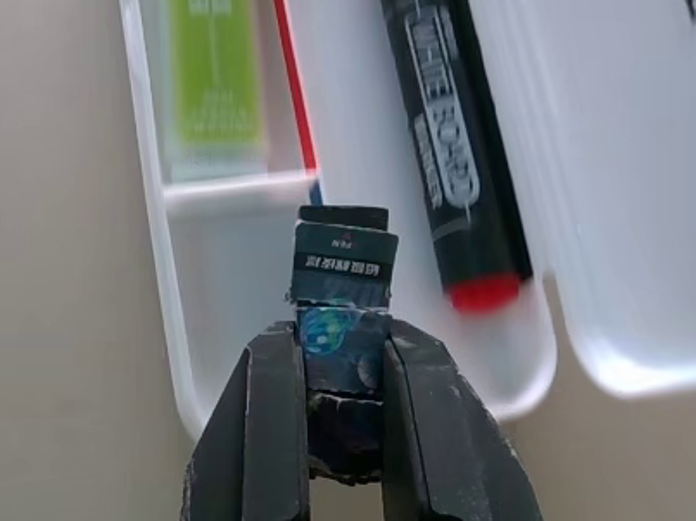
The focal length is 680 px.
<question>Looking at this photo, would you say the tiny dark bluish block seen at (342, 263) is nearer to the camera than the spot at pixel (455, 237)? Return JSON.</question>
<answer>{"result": true}</answer>
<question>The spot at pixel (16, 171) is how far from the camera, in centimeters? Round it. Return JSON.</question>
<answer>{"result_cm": 16}</answer>
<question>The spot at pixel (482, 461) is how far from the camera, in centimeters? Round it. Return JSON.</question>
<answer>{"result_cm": 9}</answer>
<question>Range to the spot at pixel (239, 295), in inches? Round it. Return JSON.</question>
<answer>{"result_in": 6}</answer>
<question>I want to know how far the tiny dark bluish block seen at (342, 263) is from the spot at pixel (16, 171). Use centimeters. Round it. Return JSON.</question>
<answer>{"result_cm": 10}</answer>
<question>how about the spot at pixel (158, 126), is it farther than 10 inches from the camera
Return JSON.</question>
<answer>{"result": false}</answer>
